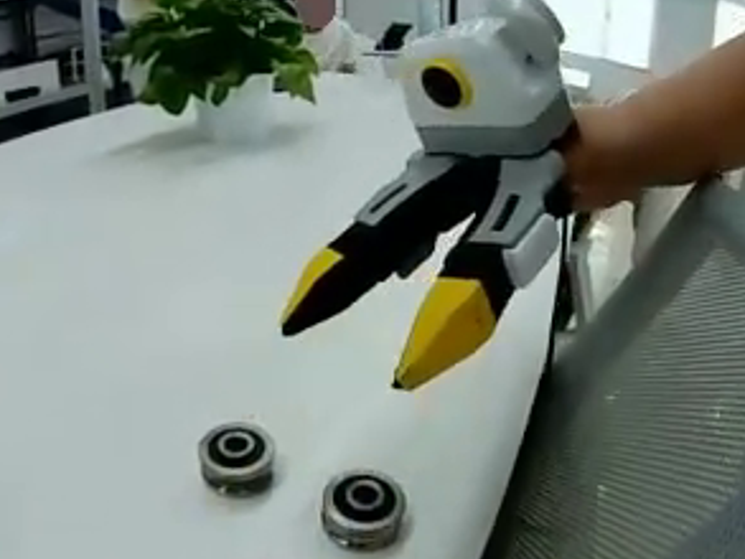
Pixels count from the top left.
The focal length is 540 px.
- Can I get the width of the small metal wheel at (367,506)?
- 42 mm
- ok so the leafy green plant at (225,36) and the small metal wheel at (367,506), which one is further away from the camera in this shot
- the leafy green plant
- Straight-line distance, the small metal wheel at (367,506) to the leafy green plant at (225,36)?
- 815 mm
